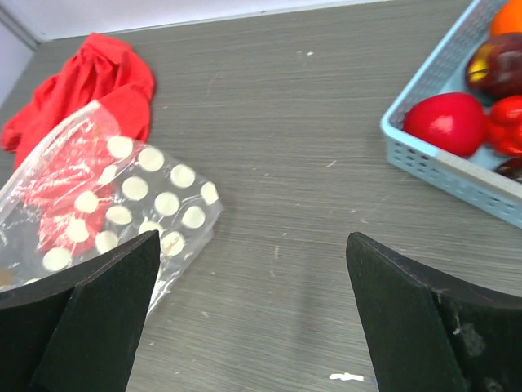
Q1. Estimate how much forward motion is left before the fingertips draw level with the red apple at (449, 120).
A1. Along where the gripper points, the separation between its tips and the red apple at (449, 120) is 7.2 inches.

Q2. Is the light blue basket at (470, 180) at a distance of less than 20 inches from the tips of the gripper fingers?
A2. yes

Q3. Lateral offset, tool tip to the red apple at (449, 120)?
A3. The TCP must translate sideways to align with the red apple at (449, 120), by 7.7 inches to the right.

